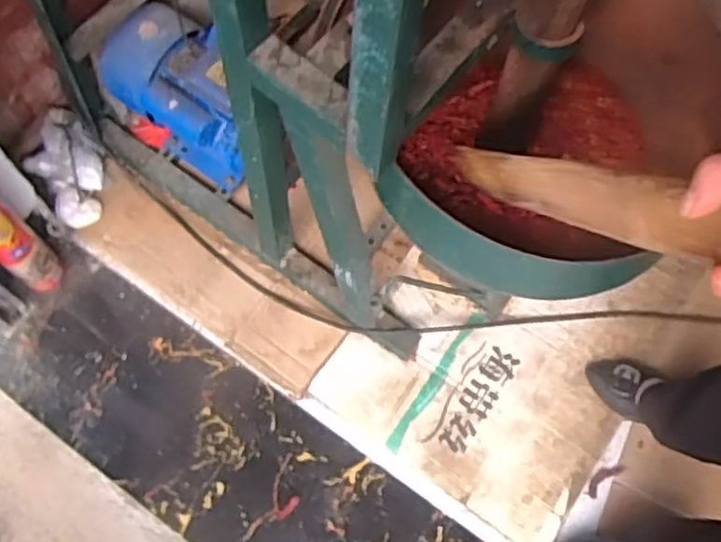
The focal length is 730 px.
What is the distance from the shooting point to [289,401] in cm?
111.0

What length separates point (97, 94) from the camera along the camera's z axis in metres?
1.220

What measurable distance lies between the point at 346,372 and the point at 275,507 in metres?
0.221

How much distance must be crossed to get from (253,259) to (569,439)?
561mm

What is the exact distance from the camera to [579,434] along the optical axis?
1.086 m

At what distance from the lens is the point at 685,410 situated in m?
1.038

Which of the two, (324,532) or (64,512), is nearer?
(324,532)

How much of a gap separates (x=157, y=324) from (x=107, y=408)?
148 millimetres

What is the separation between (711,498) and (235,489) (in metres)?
0.680

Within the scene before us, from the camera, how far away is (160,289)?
116.9cm

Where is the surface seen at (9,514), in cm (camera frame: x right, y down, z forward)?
(-56.6, 39.3, 117.1)

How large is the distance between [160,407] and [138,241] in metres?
0.275

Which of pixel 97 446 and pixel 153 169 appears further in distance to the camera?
pixel 153 169

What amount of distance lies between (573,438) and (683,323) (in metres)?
0.255

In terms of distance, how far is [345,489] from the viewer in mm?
1066

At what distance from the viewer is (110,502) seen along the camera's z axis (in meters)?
1.136

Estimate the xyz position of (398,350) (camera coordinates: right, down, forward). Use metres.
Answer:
(0.058, 0.123, 1.118)

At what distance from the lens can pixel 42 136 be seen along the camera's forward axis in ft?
3.849

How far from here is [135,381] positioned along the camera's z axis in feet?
3.696

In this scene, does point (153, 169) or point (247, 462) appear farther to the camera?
point (153, 169)

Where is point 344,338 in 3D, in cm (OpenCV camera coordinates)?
(-2.5, 10.4, 111.6)
